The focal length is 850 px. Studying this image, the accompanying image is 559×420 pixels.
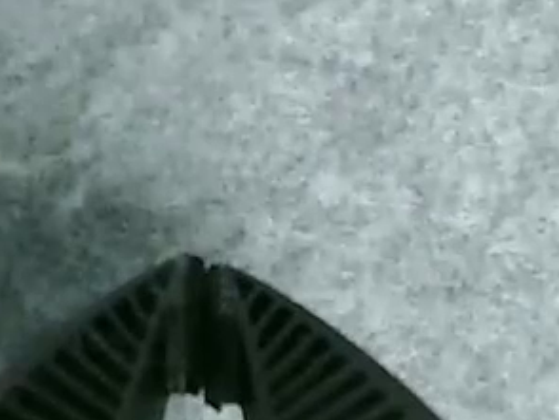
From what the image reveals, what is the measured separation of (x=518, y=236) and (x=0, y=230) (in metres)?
0.084

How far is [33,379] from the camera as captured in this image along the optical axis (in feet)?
0.323

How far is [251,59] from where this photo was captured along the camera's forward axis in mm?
143

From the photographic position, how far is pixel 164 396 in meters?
0.115

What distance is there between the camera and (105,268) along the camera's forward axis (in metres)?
0.137

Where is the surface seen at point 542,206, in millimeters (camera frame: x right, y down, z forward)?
(44, -1, 145)

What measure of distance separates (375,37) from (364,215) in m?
0.031

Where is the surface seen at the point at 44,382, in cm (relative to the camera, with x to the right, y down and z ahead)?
(-2.7, 1.9, 9.9)

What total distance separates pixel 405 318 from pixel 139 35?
0.209 feet

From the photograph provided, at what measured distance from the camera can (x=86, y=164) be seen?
0.138 metres

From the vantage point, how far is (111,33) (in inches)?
5.50

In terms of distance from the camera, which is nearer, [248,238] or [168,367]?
[168,367]

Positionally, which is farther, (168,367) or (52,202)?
(52,202)

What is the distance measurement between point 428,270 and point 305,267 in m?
0.020

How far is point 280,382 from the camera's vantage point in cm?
10.4

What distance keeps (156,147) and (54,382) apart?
5.0cm

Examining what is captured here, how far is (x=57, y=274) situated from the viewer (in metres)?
0.135

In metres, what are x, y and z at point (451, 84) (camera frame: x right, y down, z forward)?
(0.030, -0.021, 0.146)

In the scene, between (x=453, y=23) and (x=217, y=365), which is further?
(x=453, y=23)

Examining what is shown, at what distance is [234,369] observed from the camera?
0.112 metres

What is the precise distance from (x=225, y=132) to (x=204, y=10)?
0.070ft
